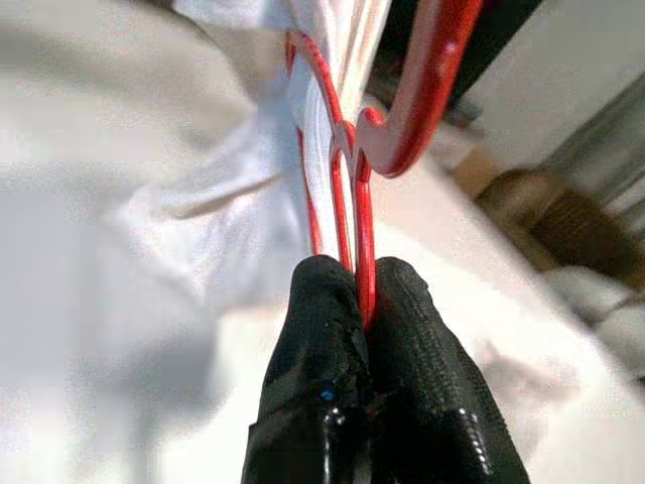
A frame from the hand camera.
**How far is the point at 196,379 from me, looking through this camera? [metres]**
0.207 m

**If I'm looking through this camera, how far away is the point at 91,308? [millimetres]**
206 mm

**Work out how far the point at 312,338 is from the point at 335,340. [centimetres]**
0.4 cm

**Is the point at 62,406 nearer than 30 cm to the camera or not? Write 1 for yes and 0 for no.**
1

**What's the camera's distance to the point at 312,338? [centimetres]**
6.4 cm

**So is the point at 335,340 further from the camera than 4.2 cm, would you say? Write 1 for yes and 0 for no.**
1

